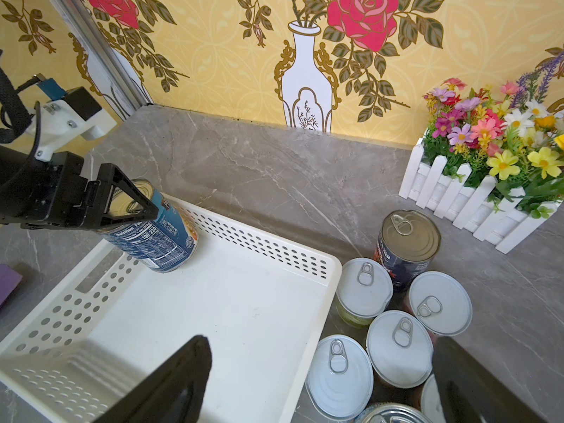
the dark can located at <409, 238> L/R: right
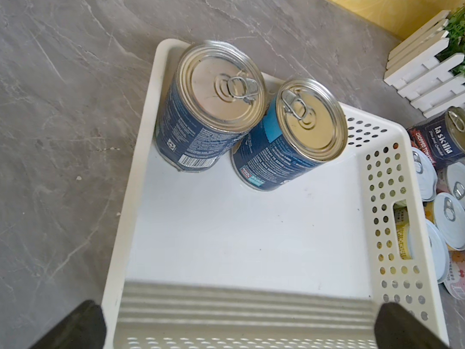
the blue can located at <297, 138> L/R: right
